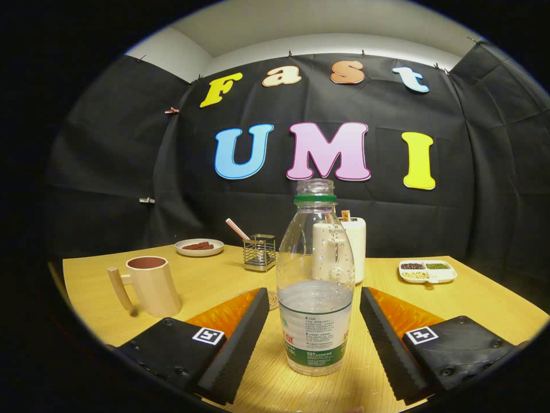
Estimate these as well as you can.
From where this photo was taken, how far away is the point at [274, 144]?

33.2 inches

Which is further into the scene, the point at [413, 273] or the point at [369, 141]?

the point at [369, 141]

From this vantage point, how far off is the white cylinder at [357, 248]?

14.3 inches

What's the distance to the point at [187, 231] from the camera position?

41.1 inches

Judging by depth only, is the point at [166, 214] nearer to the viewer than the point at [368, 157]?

no

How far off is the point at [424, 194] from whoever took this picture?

23.5 inches

